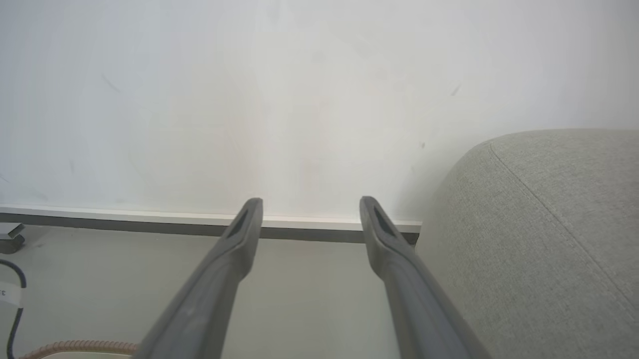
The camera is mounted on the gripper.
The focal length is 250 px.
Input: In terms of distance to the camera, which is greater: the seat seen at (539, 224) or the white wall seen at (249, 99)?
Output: The white wall lies farther out.
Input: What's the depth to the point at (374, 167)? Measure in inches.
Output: Close to 17.9 inches.
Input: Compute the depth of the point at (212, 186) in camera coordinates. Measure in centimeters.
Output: 52.4 centimeters.
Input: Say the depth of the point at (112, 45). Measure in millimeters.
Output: I'd say 378 millimeters.
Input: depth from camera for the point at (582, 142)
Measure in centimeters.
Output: 22.3 centimeters, roughly.
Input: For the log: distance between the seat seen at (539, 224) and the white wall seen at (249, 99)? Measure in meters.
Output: Best guess: 0.397 meters.
